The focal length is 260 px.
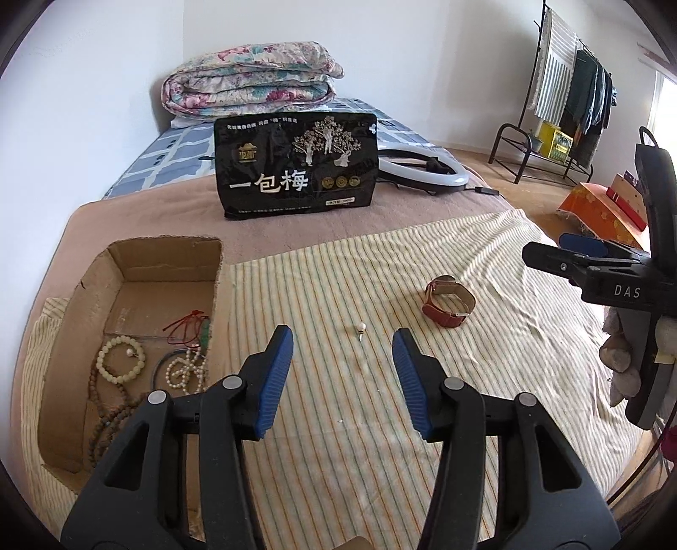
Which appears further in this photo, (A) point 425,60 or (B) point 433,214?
(A) point 425,60

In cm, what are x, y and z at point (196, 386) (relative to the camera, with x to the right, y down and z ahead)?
(-12.4, 10.3, 18.4)

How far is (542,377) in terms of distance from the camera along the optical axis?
0.212 metres

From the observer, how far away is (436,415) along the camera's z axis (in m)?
0.066

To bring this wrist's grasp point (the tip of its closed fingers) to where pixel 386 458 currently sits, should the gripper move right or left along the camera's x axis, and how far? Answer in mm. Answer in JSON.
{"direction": "right", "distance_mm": 36}

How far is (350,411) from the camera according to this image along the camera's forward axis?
19.2 cm

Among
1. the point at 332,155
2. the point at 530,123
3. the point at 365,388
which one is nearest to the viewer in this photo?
the point at 365,388

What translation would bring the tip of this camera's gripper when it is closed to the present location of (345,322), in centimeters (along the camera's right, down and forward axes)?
(0.6, 1.9, 12.4)

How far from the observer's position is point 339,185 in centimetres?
36.6

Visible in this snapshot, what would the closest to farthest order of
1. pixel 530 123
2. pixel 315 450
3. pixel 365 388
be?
pixel 315 450 < pixel 365 388 < pixel 530 123

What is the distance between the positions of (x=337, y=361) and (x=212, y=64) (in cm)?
104.4

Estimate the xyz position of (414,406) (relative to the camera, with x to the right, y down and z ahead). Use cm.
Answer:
(2.6, 4.8, 7.9)

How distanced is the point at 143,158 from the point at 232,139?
0.598 meters

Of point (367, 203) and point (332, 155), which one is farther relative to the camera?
point (367, 203)

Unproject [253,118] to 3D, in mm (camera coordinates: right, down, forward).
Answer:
(-116, -199, 294)

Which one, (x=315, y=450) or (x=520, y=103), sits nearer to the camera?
(x=315, y=450)

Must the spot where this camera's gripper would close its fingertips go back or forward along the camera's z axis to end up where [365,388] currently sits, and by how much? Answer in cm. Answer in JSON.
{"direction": "forward", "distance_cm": 7.7}

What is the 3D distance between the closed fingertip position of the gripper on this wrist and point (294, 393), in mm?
105

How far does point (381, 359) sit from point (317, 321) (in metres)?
0.072

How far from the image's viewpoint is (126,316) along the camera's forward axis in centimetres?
21.3

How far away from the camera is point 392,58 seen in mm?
1200

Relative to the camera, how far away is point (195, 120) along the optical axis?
0.801m

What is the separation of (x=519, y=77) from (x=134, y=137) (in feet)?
8.328

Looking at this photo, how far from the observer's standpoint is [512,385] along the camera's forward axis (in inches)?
8.23

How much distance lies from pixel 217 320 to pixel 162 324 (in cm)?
9.4

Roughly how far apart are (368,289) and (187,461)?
25.0 centimetres

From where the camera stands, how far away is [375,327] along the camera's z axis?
25.2 centimetres
